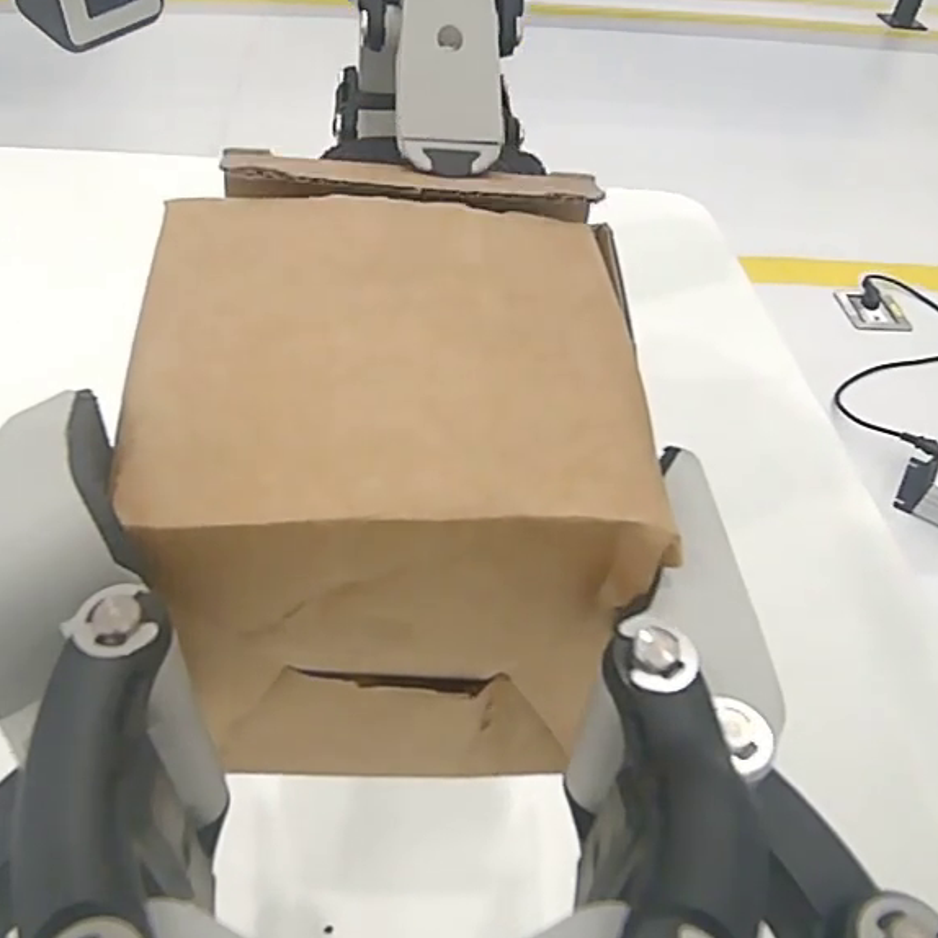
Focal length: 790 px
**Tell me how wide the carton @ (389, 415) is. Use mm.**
72 millimeters.

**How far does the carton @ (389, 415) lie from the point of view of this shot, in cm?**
10.9 centimeters.

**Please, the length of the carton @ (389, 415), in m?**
0.102 meters.

